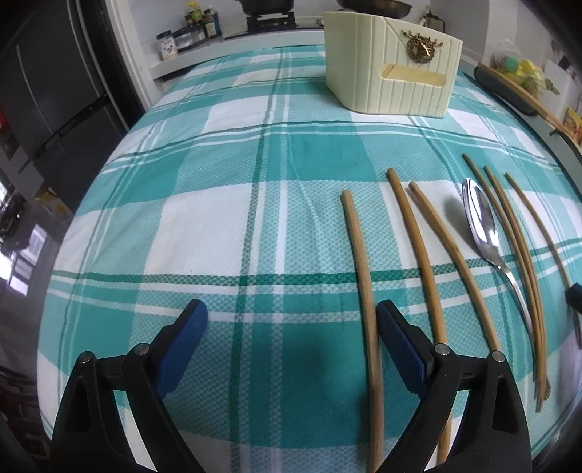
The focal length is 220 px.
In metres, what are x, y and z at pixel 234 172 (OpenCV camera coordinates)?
(-0.045, -0.057, 0.178)

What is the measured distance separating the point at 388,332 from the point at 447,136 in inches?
9.38

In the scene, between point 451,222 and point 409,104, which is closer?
point 451,222

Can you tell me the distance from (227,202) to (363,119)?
0.172 meters

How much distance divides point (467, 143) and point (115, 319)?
388 millimetres

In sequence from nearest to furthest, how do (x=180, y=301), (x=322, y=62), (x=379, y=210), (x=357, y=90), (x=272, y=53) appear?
(x=180, y=301) → (x=379, y=210) → (x=357, y=90) → (x=322, y=62) → (x=272, y=53)

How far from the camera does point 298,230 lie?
0.142 meters

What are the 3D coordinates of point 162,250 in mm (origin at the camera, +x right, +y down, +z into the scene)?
(-92, 7, 144)

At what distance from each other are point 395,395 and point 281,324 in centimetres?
7.3

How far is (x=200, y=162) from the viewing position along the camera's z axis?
0.630 ft

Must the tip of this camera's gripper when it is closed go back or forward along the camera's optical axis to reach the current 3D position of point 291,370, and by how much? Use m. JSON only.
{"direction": "back", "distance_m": 0.032}

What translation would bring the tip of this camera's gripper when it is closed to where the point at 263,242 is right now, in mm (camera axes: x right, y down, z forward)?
(-16, -34, 9)

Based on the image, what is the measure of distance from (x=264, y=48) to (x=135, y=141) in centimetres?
48.7

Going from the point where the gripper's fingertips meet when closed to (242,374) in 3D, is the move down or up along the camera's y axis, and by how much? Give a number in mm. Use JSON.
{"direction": "down", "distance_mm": 34}

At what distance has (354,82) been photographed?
19.1 cm

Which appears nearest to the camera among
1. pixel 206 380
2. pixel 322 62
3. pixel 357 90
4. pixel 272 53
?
pixel 206 380

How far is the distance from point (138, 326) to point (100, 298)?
0.174 ft

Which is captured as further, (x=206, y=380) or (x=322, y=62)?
(x=322, y=62)

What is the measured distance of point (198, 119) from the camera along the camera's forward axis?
0.807ft

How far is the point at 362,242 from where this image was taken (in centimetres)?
13.1

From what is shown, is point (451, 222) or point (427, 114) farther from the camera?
point (427, 114)

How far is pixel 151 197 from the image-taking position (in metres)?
0.176

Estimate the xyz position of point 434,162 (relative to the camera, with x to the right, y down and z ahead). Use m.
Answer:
(0.135, -0.073, 0.168)

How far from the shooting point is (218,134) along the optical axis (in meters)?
0.217

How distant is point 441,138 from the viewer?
7.49 inches

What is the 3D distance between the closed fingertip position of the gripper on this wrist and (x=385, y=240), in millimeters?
70

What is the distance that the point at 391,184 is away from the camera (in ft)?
0.513
